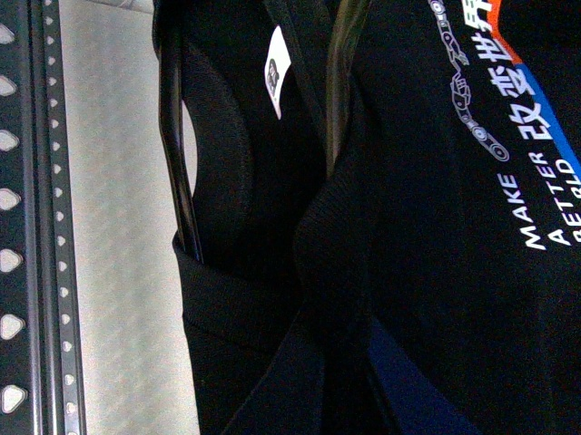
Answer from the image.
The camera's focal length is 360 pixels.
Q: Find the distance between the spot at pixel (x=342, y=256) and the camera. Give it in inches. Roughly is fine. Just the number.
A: 3
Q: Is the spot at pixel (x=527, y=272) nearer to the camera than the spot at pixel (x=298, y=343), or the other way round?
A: spot at pixel (x=298, y=343)
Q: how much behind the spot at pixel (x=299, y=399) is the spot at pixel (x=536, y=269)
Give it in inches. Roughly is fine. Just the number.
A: 6
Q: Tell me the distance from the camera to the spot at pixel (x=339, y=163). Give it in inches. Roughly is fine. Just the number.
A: 3
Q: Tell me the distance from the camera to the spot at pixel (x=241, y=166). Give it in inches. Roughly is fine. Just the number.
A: 6
